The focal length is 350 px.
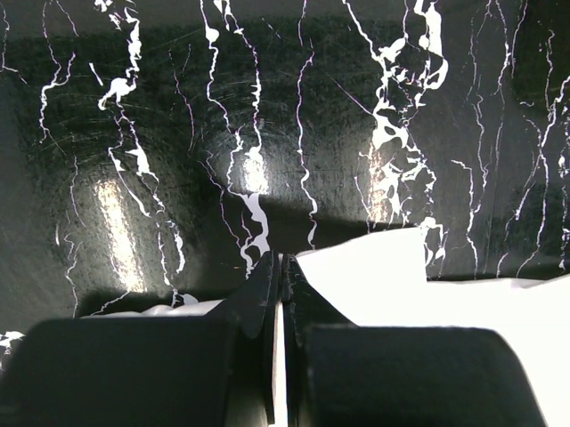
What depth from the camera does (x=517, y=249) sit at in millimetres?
303

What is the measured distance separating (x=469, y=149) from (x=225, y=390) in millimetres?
271

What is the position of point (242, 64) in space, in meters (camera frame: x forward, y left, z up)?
(0.195, 0.025, 0.086)

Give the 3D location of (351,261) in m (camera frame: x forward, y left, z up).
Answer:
(0.250, -0.047, -0.032)

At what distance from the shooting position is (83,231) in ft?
0.643

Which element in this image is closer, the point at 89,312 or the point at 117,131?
the point at 117,131

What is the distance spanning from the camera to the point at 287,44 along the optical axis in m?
0.199

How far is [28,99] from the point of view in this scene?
0.171 m

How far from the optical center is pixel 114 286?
0.210 m

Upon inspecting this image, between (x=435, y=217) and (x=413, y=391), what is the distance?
0.258m

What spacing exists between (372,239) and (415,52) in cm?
12.9

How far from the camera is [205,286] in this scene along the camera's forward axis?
8.96 inches

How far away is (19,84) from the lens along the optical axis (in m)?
0.168

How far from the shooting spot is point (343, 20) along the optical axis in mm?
204

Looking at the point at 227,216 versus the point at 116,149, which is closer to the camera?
the point at 116,149

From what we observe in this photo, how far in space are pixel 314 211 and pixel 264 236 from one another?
0.123 ft

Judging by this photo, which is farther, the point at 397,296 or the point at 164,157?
the point at 397,296

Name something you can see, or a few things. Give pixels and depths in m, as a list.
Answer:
- white cloth (374, 268): 0.255 m
